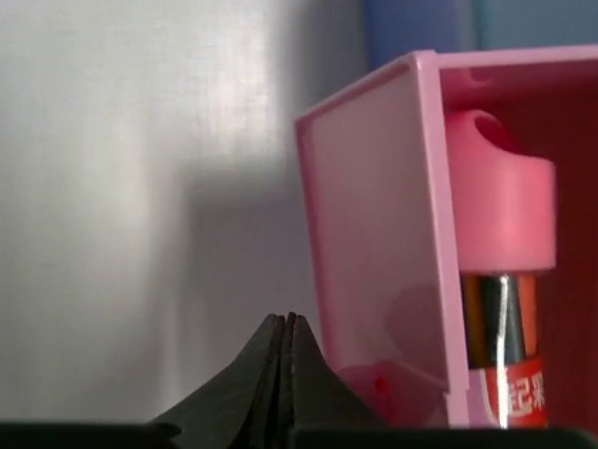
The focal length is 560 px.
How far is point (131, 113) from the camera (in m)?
0.22
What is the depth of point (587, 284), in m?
0.16
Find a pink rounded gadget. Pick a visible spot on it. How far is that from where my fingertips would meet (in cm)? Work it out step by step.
Where the fingertips would meet: pixel (285, 328), depth ≈ 14.9 cm
Pink rounded gadget: pixel (503, 201), depth ≈ 11.7 cm
Ahead = object depth - fingertip depth = 11.7 - 14.9 = -3.2 cm
Right of the fingertips ≈ 4.7 cm
Down from the fingertips ≈ -3.0 cm
Total distance = sqrt(ahead^2 + right^2 + down^2) = sqrt((-3.2)^2 + 4.7^2 + (-3.0)^2) = 6.4 cm
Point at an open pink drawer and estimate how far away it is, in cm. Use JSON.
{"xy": [373, 243], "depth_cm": 11.8}
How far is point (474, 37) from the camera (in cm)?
16.6
